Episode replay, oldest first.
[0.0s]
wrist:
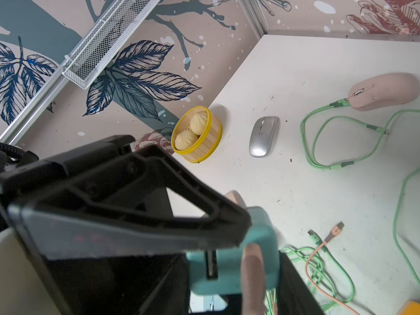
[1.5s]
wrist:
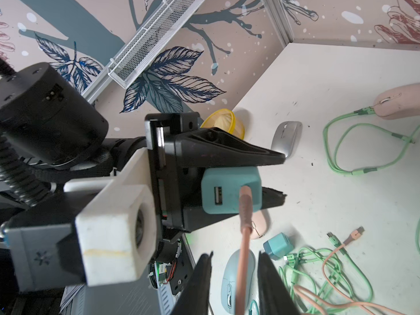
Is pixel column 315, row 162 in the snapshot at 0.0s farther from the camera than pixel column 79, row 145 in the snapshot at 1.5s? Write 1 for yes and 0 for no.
1
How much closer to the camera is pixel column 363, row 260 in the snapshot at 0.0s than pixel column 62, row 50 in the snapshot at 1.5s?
28.3 cm
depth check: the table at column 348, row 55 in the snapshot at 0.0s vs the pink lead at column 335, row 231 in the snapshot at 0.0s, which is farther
the table
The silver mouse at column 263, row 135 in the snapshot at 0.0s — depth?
approx. 47.0 cm
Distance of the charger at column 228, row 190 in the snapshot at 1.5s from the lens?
approx. 13.4 cm
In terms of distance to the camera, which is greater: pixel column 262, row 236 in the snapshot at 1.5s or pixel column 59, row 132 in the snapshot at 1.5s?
pixel column 262, row 236 in the snapshot at 1.5s
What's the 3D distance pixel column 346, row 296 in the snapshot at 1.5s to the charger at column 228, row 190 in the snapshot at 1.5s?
approx. 30.2 cm
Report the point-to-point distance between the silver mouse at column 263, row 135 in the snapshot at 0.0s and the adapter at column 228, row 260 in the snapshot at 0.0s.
approx. 41.9 cm
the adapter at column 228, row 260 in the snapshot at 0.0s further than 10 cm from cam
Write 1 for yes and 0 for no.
0
